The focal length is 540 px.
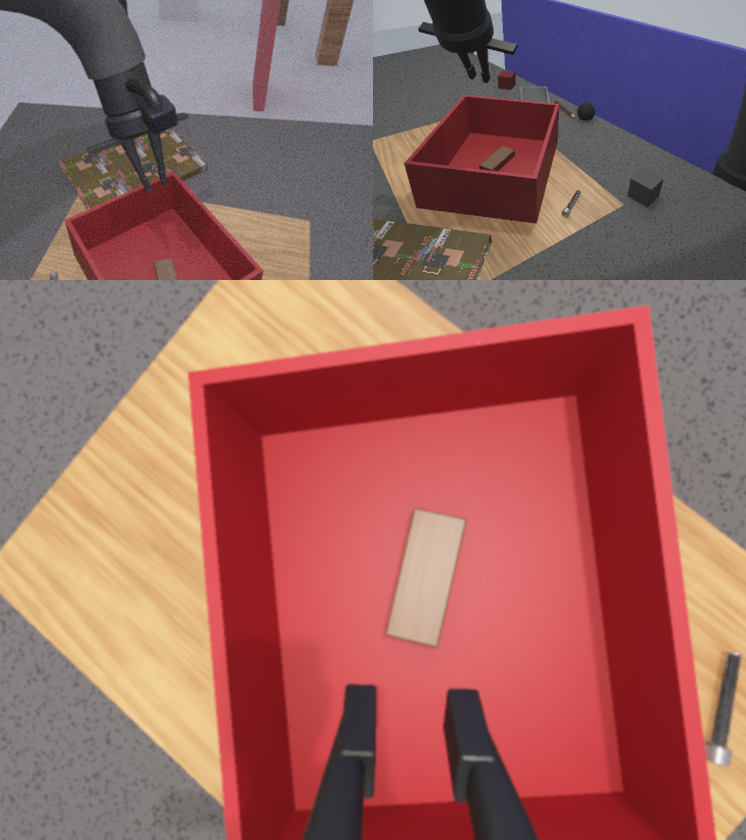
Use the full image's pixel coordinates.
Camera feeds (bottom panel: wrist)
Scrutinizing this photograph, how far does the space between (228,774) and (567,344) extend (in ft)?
0.72

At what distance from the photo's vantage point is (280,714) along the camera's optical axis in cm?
28.3

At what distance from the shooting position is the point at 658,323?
0.29 metres

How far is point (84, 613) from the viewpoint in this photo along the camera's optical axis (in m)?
0.31

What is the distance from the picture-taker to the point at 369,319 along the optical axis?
302 millimetres

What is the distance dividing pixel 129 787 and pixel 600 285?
37.9 cm

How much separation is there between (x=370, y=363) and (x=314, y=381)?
2.8 cm

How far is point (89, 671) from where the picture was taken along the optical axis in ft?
1.02

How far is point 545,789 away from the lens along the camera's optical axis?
0.28 metres

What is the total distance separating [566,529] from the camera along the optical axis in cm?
28.5

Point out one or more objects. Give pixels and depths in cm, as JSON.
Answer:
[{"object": "block", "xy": [426, 578], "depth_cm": 27.7}, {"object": "bin", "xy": [523, 588], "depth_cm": 28.6}, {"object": "bolt", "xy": [724, 713], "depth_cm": 26.8}]

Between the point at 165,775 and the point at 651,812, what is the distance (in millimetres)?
248

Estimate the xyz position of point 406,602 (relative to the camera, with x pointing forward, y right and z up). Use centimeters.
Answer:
(27.7, 1.7, -2.2)

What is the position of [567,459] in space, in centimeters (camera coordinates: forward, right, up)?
(28.6, 10.2, 5.3)

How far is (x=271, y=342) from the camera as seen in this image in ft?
1.01
